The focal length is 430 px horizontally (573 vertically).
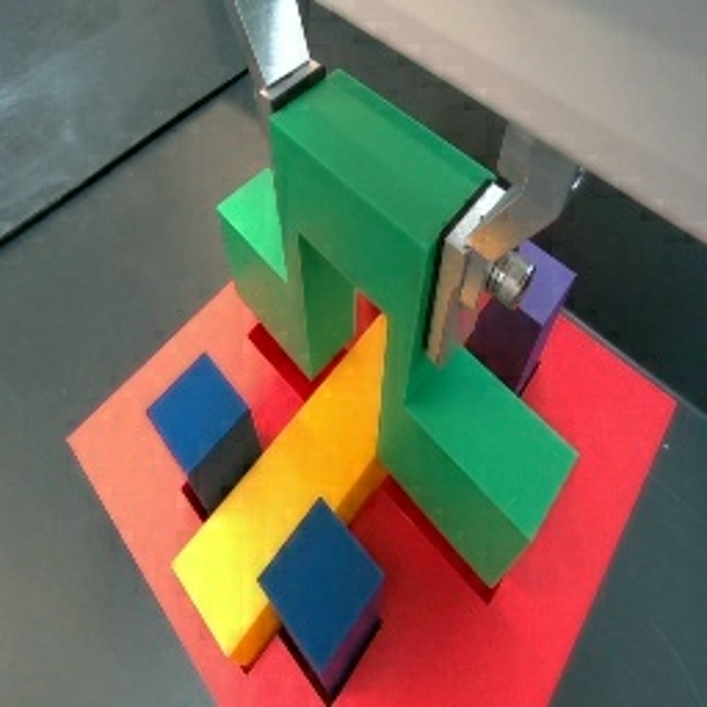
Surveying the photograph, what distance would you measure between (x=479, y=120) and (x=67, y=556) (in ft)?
1.302

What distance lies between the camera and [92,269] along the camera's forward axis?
354 millimetres

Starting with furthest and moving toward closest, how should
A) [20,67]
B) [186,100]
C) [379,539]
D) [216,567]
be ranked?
[186,100] > [20,67] > [379,539] > [216,567]

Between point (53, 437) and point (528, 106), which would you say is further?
point (53, 437)

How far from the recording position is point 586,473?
210 mm

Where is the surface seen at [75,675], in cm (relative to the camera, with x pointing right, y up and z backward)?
(-14.3, -12.9, -22.7)

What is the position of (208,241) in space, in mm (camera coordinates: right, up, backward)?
(-116, 71, -364)

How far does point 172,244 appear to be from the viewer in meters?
0.364

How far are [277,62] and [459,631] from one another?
178 millimetres

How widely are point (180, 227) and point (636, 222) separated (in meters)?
0.343

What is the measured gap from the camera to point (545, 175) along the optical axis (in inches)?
3.46

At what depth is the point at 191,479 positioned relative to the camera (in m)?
0.163

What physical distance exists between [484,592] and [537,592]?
0.034 meters

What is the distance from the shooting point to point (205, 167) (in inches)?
16.03

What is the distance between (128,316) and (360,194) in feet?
0.909

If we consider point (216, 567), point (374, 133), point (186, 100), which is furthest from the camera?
point (186, 100)

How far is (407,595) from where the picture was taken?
0.189 m

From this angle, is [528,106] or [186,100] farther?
[186,100]

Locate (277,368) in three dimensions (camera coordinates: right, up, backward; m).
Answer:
(-0.043, -0.007, -0.273)

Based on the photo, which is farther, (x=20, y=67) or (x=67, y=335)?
(x=20, y=67)

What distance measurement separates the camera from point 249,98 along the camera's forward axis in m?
0.453

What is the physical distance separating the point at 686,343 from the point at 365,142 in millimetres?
265

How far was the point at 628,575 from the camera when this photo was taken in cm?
24.1
